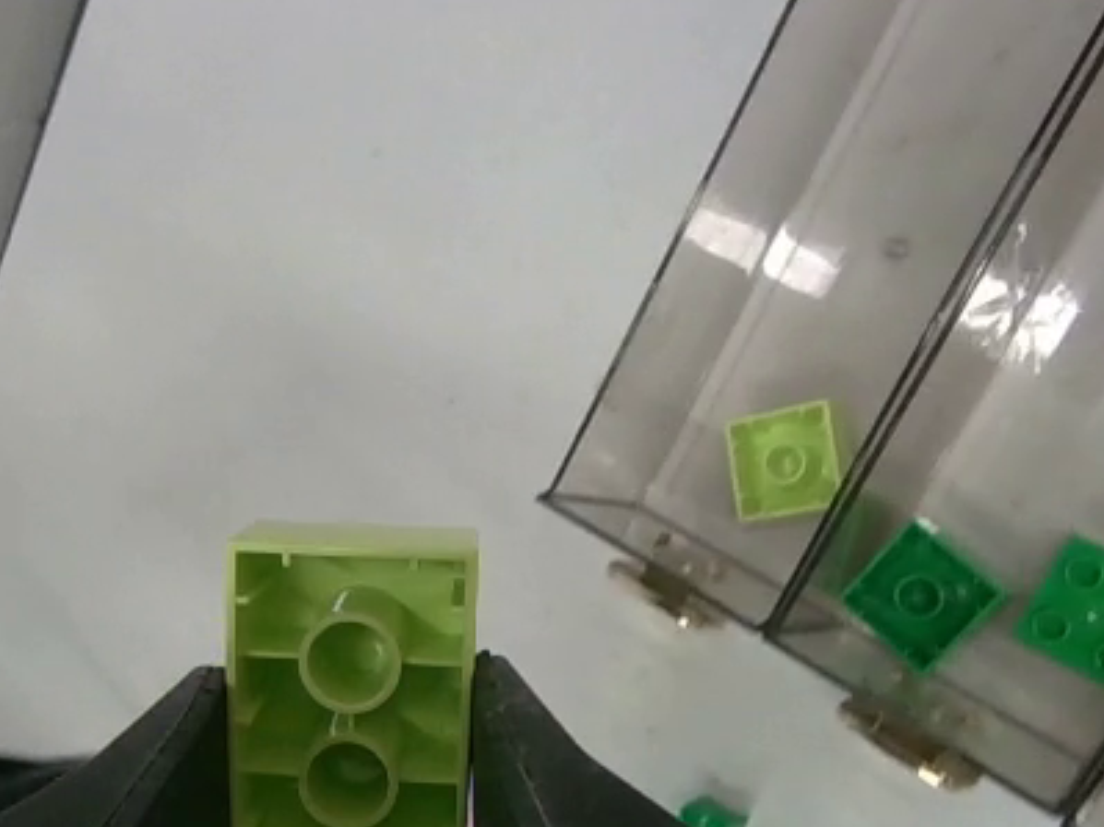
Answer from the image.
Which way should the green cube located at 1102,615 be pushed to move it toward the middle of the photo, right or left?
left
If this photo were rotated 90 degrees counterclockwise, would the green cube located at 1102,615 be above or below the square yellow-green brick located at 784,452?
above
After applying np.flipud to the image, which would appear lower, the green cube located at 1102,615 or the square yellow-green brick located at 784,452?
the square yellow-green brick
